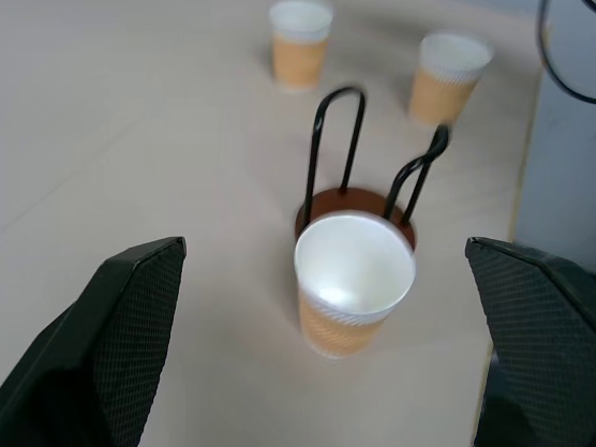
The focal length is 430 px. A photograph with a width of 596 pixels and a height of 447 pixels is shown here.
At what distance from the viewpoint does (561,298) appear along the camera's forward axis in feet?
0.236

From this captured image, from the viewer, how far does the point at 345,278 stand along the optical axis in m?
0.308

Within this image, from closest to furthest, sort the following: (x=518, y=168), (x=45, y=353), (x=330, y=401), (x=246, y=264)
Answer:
(x=45, y=353), (x=330, y=401), (x=246, y=264), (x=518, y=168)

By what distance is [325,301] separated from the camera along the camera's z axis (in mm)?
239

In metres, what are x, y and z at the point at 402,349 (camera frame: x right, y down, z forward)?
(0.075, 0.091, 0.308)

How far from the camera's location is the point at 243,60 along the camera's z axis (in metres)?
0.541

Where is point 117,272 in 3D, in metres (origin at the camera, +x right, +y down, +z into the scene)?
(-0.032, 0.009, 0.073)

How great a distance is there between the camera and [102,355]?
0.061m

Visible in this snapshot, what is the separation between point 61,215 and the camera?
1.206 ft

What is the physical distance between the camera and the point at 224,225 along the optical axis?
368 mm

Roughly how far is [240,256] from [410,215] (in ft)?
0.476

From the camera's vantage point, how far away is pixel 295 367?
0.294m

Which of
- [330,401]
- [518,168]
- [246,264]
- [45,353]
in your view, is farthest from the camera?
[518,168]

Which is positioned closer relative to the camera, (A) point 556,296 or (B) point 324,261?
(A) point 556,296

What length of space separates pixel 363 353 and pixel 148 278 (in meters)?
0.251

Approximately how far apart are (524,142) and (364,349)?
0.313m

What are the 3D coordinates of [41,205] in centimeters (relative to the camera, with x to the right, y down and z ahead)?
(-23.4, -1.7, 37.4)

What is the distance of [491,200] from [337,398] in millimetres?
244

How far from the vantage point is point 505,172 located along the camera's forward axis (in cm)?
43.6

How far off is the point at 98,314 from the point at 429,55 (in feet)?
1.429

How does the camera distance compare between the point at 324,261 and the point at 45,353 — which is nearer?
the point at 45,353

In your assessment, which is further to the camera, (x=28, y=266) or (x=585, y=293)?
(x=28, y=266)

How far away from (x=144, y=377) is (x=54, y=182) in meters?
0.382
